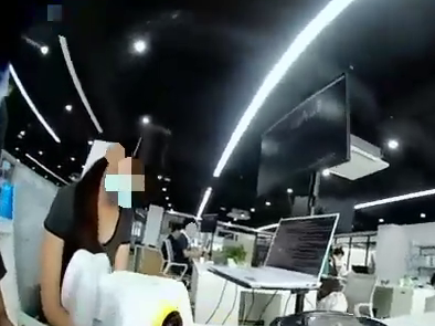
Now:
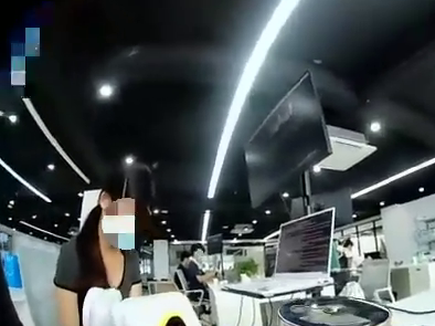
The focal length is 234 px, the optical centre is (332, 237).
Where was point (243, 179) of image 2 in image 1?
[253, 166]
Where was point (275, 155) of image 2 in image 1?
[291, 149]
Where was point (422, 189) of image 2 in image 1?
[423, 215]
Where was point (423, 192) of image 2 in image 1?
[424, 218]
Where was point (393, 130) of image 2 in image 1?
[409, 152]
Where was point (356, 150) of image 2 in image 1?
[369, 163]
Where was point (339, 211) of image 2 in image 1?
[341, 219]
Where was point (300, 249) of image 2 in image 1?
[297, 247]
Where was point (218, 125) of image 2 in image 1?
[240, 107]
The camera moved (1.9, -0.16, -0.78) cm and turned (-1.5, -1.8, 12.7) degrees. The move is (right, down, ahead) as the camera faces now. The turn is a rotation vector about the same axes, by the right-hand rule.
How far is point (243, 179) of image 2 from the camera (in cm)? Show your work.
In image 1: (253, 166)
Lens distortion: too large to triangulate
Depth ≈ 447.7 cm
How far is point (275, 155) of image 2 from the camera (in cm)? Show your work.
In image 1: (291, 149)
Lens distortion: too large to triangulate
Depth ≈ 86.2 cm
